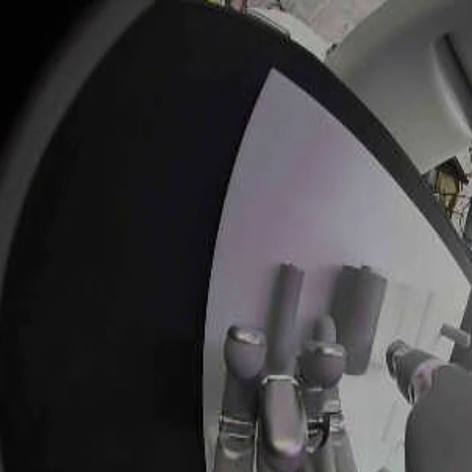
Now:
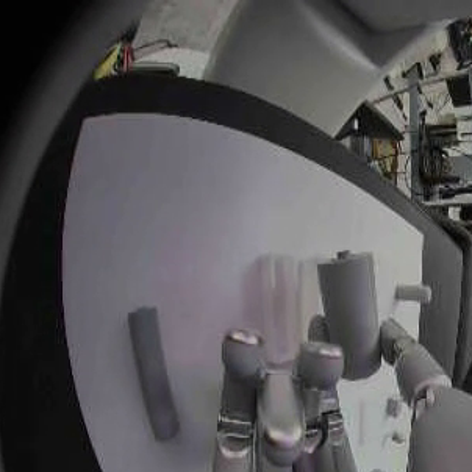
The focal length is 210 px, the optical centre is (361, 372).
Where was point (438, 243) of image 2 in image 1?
out of view
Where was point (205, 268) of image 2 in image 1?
[333, 253]
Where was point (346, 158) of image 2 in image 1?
[435, 208]
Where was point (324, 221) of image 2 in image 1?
[411, 253]
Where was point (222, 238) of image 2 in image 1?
[349, 237]
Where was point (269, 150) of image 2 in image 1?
[391, 184]
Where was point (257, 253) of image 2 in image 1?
[366, 259]
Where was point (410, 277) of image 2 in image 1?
[453, 318]
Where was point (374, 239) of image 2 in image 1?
[437, 279]
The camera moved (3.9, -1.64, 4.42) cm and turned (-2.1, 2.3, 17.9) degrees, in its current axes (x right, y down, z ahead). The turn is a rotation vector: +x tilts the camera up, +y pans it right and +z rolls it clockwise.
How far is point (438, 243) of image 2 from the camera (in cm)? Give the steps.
Same point in image 1: out of view, so can't triangulate
Depth by eye ≈ 38.4 cm
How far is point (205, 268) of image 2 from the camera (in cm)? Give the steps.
Same point in image 1: (333, 253)
Lens distortion: too large to triangulate
Depth by eye ≈ 9.0 cm
